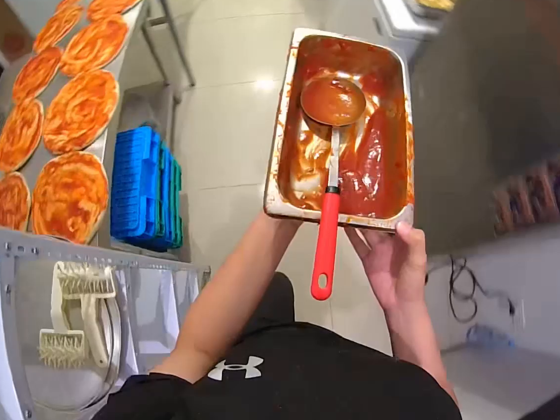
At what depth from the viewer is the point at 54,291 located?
0.427 meters

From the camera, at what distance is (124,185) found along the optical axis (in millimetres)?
834

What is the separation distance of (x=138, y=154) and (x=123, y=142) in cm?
7.2

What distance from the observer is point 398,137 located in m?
0.329

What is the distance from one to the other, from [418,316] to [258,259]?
0.196 metres

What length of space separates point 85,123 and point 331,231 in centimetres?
68.5

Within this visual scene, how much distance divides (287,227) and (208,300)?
0.130 metres

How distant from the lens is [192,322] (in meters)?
0.328

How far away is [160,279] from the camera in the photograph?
0.813 m

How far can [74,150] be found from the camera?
1.986 feet

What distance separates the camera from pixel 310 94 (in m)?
0.380

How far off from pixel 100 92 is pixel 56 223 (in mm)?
348

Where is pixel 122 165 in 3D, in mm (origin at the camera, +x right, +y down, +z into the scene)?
(-490, -140, 843)

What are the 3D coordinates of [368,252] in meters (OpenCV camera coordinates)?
(0.108, 0.052, 0.359)

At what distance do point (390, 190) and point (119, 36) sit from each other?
88.7 centimetres

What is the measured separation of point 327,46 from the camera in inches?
14.65

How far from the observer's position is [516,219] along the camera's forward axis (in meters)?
0.416

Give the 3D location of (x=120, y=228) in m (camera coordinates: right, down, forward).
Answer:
(-0.472, 0.050, 0.805)
